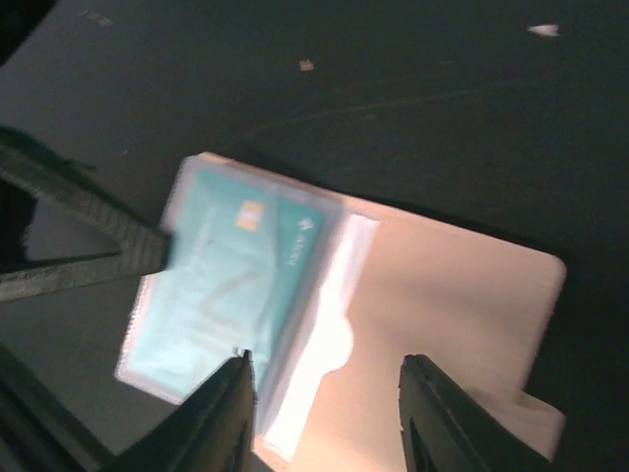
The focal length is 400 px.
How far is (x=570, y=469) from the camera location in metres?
0.11

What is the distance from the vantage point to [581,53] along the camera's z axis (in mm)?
130

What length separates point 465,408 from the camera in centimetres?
6.6

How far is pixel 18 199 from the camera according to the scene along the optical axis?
0.15 metres

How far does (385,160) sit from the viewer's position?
154mm

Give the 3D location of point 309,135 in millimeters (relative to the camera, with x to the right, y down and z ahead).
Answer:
(-2, -43, 173)

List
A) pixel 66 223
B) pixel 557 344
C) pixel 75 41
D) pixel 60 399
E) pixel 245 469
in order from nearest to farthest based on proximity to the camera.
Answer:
1. pixel 245 469
2. pixel 557 344
3. pixel 60 399
4. pixel 66 223
5. pixel 75 41

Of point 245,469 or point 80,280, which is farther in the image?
point 80,280

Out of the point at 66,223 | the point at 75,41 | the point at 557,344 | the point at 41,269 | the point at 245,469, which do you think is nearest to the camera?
the point at 245,469

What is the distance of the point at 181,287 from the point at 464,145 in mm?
118

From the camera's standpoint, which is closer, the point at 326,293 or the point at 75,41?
the point at 326,293

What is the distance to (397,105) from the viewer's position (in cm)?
15.7

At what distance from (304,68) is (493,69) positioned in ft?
0.26

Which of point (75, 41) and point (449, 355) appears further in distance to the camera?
point (75, 41)

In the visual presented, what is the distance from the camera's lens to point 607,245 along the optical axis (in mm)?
117

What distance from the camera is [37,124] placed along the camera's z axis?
28.1 cm

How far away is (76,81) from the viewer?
268 millimetres

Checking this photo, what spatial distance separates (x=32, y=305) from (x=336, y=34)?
0.760 ft

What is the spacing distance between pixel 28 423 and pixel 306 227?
0.677ft

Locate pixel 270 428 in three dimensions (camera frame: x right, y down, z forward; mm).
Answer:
(-16, 70, 146)

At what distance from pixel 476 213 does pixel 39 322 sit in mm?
245

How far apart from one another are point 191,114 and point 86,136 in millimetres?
88

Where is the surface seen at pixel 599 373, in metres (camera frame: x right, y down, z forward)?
(0.080, 0.039, 0.112)
